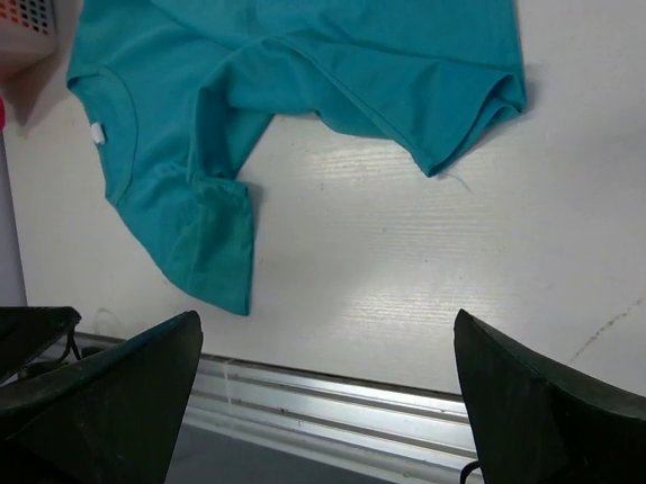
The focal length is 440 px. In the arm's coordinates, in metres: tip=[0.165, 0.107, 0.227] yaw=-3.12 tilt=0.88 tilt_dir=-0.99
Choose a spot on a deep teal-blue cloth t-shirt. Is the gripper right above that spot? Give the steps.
Deep teal-blue cloth t-shirt: at (182, 81)
Where the gripper would land: (496, 252)
Error right in the picture ~ -0.336 m
Error up in the picture ~ 0.165 m
Picture right, in the arm's axes = (cos(yaw), sin(yaw)) = (cos(-3.12), sin(-3.12)) = (-1.000, -0.022)
Picture up, in the arm's axes = (-sin(yaw), cos(yaw)) = (0.022, -1.000)
Move = error right * picture right + error up * picture up = -0.336 * (-1.000, -0.022) + 0.165 * (0.022, -1.000) = (0.340, -0.158) m
New position = tip + move = (0.165, 0.107) + (0.340, -0.158) = (0.505, -0.051) m
Distance to move = sqrt(0.340**2 + (-0.158)**2) = 0.375 m
Lined up (within 0.02 m)? 0.375 >= 0.02, so no
